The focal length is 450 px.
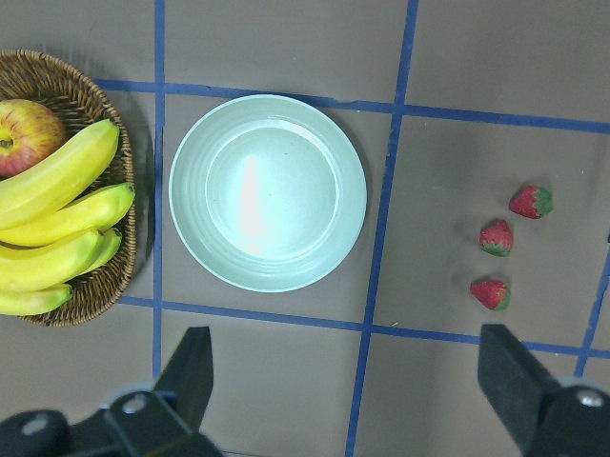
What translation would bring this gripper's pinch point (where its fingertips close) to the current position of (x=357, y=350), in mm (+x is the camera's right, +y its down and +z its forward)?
(39, 101, 344)

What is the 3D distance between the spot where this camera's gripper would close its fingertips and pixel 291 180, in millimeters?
307

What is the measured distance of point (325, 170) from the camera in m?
0.446

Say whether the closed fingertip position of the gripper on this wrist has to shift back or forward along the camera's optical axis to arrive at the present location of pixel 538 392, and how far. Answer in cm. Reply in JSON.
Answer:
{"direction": "back", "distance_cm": 5.2}

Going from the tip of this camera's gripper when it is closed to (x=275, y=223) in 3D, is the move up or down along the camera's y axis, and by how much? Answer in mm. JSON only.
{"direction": "up", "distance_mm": 43}

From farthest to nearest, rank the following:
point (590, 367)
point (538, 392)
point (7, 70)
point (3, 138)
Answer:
point (590, 367) → point (7, 70) → point (3, 138) → point (538, 392)

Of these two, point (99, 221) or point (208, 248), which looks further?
point (208, 248)

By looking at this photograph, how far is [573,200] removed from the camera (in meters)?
0.446

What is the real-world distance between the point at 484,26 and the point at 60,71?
397 mm

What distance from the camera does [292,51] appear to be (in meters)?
0.427

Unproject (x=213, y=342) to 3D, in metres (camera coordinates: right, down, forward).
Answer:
(-0.114, 0.132, 0.512)

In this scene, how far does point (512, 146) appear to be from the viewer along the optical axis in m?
0.436

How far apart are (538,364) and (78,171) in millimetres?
395

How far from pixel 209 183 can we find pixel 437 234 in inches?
9.50

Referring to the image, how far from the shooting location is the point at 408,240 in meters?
0.467

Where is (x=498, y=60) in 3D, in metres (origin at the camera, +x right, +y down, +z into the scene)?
(0.174, -0.157, 0.417)

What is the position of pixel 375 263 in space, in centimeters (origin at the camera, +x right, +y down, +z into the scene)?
(6.6, 3.8, 47.6)

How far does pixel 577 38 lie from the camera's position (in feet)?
1.337

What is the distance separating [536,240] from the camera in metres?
0.460

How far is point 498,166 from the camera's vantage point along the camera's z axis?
44.2cm

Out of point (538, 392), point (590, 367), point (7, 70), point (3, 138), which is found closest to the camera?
point (538, 392)

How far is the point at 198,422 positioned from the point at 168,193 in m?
0.373

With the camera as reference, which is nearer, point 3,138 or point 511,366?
point 511,366

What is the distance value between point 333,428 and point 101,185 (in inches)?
15.04

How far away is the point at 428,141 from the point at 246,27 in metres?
0.208

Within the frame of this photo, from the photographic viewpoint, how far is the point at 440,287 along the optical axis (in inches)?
18.84
